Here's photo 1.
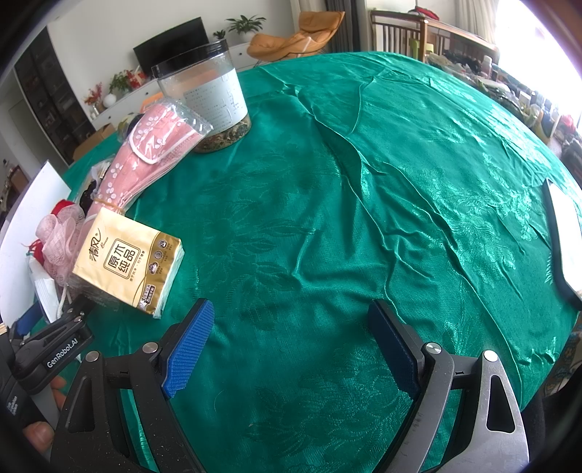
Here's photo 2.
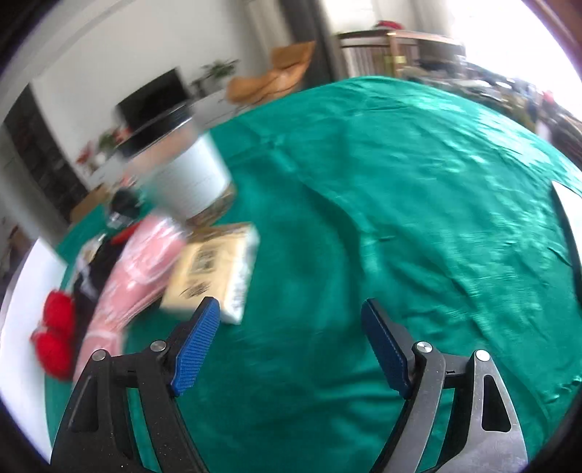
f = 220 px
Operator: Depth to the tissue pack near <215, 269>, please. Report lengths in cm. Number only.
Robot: 15.7
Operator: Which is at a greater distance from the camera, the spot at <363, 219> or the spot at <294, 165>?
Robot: spot at <294, 165>
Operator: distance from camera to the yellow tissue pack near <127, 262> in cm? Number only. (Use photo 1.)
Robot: 11.9
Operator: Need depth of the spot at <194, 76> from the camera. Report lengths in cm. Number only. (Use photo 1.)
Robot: 15.7
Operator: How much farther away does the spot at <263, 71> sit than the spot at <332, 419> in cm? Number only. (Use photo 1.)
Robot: 31.3
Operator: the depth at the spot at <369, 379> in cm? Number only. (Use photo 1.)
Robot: 9.6
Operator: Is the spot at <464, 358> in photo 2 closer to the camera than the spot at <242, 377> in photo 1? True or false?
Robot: true
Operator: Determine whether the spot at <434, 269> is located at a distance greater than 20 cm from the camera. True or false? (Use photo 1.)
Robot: false
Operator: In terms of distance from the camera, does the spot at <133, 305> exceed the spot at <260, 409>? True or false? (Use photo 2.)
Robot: true
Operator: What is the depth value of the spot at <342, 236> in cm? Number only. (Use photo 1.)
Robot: 14.4
